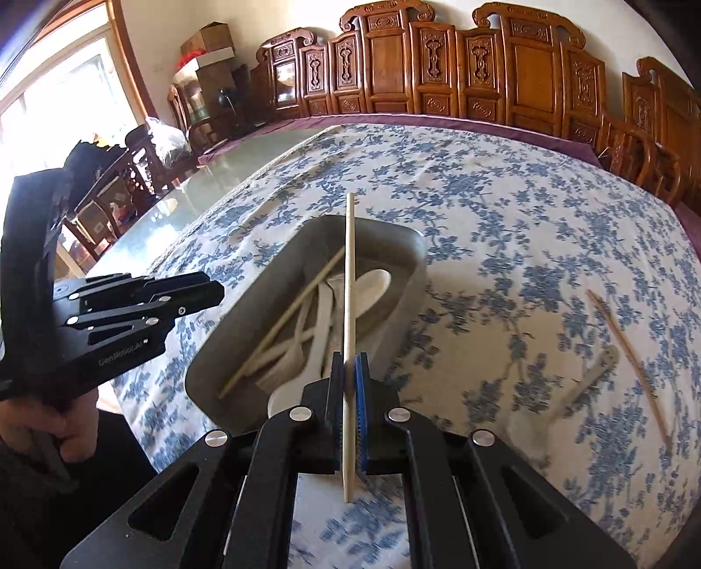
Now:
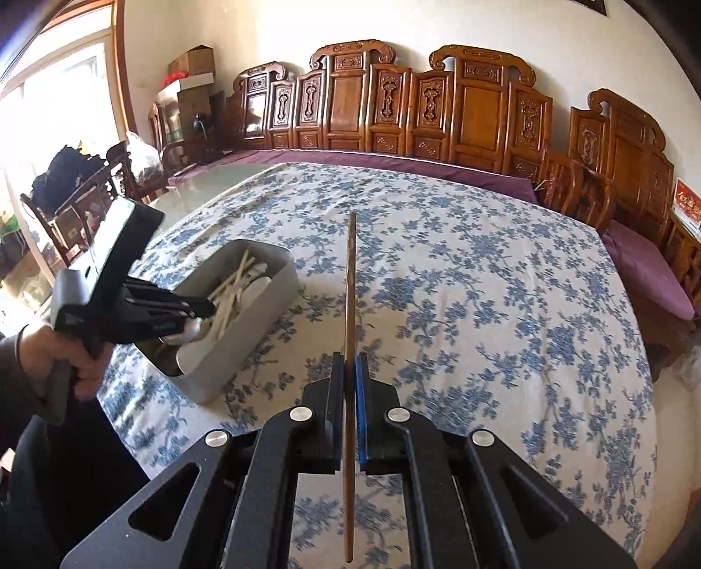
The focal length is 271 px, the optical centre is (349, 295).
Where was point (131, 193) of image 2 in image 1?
[159, 178]
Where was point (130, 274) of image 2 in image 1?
[166, 270]
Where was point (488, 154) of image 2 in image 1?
[546, 116]
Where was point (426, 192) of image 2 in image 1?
[517, 157]
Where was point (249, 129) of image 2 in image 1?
[280, 99]
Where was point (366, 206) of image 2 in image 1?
[462, 171]
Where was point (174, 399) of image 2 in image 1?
hidden
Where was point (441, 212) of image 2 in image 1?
[544, 182]
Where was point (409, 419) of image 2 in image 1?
on the gripper
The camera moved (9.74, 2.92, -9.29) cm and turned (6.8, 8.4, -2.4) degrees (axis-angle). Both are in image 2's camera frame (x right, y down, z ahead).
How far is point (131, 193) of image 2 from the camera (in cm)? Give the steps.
In image 1: (159, 178)
Lens distortion: too large to triangulate
Depth by eye ~ 107.2 cm
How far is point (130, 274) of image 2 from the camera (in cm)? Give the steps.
In image 1: (166, 270)
Lens distortion: too large to triangulate
Depth by eye ~ 41.1 cm
